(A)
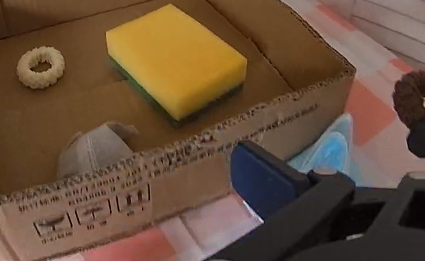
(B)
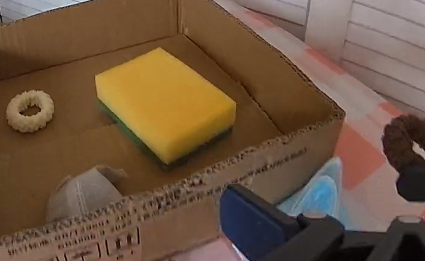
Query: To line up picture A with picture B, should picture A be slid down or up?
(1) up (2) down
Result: (2) down
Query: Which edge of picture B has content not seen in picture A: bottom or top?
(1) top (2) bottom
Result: (1) top
